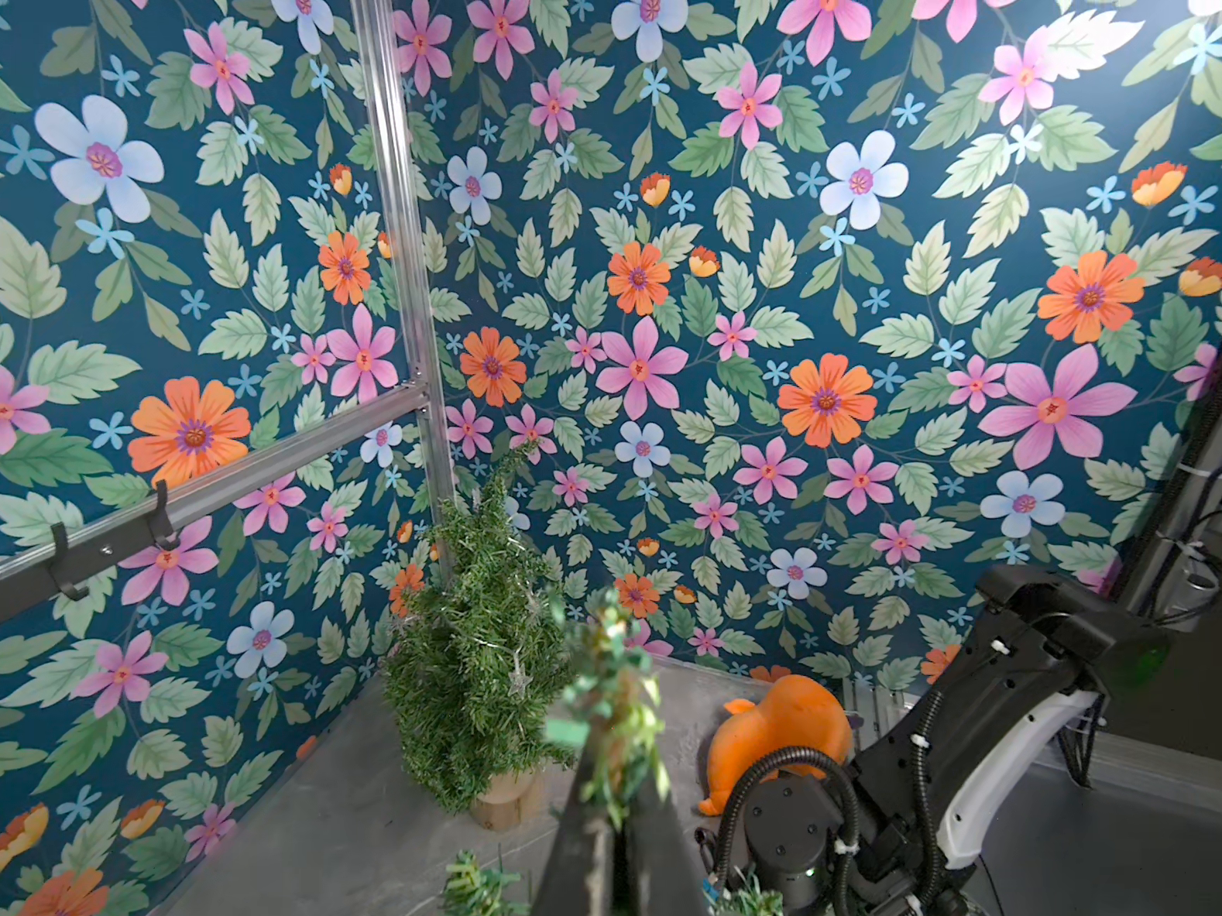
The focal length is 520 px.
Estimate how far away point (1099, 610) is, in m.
0.370
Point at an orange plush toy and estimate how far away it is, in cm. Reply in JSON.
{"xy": [801, 714], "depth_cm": 69.4}
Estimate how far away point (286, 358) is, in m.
0.639
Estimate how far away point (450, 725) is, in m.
0.550
